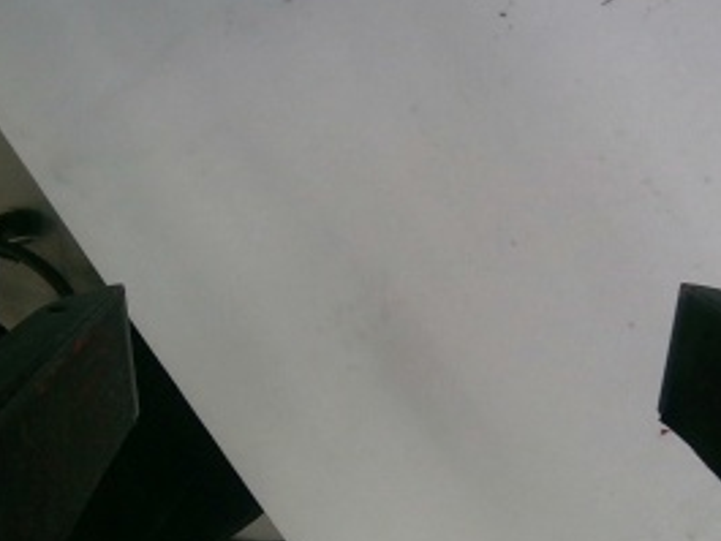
Give me the depth of pixel (210, 289). I need it in inches. Return JSON.
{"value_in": 9.1}

How distant is pixel (493, 422) from pixel (569, 286) in inches? Return JSON.
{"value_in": 2.4}

Quick check: how far is pixel (210, 289) from pixel (314, 107) in inches? Return JSON.
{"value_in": 3.2}

Checking: how far is pixel (553, 227) from my camera right now in inches? Return JSON.
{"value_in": 9.2}

Along the viewing direction, how far away is pixel (314, 107) in inches? Return JSON.
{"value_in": 9.0}

How far away does pixel (493, 422) sit from the point where this was shot in inches? Return JSON.
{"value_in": 9.3}

what is distance of pixel (360, 381) to the camera
I need it in inches. Return JSON.
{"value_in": 9.2}

